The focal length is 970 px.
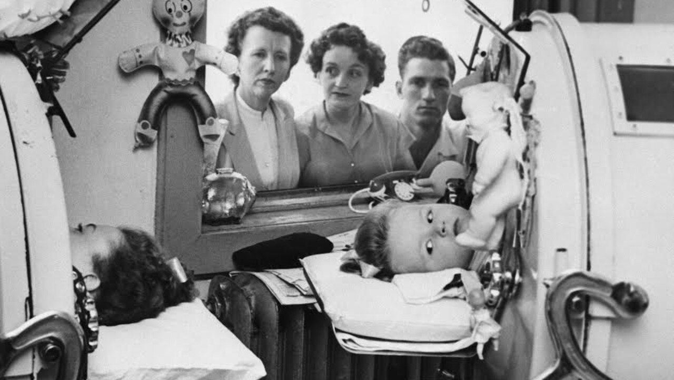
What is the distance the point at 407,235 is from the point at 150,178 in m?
0.77

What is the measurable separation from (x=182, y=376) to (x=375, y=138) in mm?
1409

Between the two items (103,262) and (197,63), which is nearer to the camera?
(103,262)

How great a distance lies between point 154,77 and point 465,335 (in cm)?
111

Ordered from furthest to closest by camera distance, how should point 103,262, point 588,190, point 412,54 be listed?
1. point 412,54
2. point 103,262
3. point 588,190

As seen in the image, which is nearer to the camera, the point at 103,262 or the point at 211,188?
the point at 103,262

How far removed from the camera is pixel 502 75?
7.25 feet

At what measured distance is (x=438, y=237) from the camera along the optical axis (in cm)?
224

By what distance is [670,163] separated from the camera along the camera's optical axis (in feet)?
5.67

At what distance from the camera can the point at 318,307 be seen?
2.32 meters

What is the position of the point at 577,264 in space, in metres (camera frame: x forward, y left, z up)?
(1.69, -0.42, -0.13)

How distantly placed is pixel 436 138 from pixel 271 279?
35.7 inches

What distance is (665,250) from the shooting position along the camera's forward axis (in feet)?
5.56

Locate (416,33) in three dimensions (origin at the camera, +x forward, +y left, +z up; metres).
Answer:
(3.06, -0.25, 0.49)

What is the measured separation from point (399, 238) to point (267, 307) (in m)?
0.39

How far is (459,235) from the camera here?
204 centimetres

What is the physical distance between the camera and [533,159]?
1.82m

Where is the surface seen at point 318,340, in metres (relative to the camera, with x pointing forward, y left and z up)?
(2.44, 0.05, -0.38)

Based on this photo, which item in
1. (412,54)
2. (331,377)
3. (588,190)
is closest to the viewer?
(588,190)

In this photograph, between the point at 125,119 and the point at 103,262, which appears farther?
the point at 125,119

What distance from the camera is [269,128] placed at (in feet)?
9.25

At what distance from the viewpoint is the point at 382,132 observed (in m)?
3.06

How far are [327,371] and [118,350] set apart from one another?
0.79 metres
